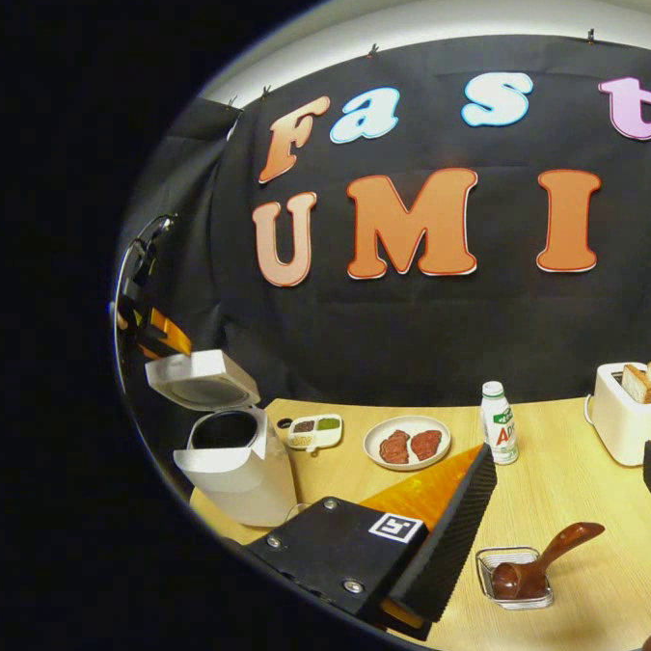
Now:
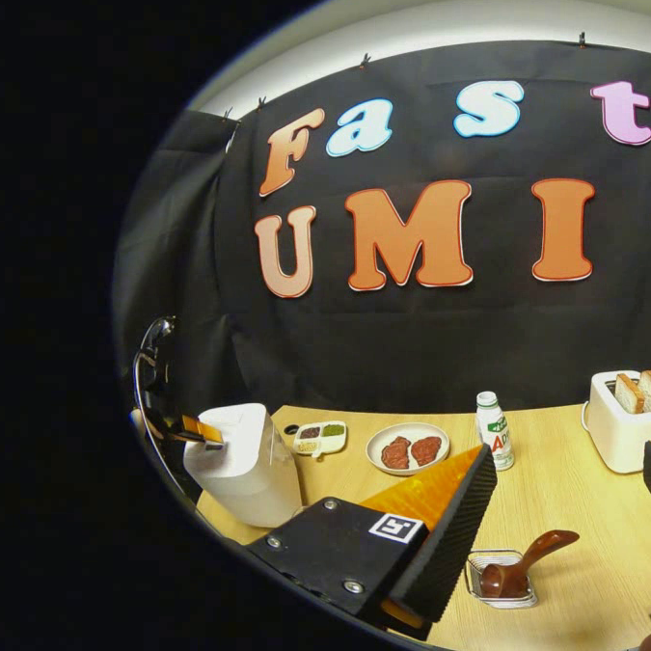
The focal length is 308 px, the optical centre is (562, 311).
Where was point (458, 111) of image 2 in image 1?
[466, 101]
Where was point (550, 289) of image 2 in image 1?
[554, 280]
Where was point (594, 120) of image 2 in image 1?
[602, 113]
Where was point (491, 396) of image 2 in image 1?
[497, 386]
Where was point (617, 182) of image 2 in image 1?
[623, 175]
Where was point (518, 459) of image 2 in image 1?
[522, 453]
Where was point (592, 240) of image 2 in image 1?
[597, 232]
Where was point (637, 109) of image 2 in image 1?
[644, 105]
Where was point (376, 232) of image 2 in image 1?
[378, 220]
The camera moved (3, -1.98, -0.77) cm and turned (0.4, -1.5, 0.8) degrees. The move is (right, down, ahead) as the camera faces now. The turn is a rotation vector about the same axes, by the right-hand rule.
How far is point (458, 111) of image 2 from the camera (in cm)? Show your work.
Same point in image 1: (466, 101)
Lens distortion: too large to triangulate
Depth by eye ≈ 62.6 cm
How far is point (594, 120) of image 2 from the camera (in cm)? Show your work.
Same point in image 1: (602, 113)
Lens distortion: too large to triangulate
Depth by eye ≈ 69.1 cm
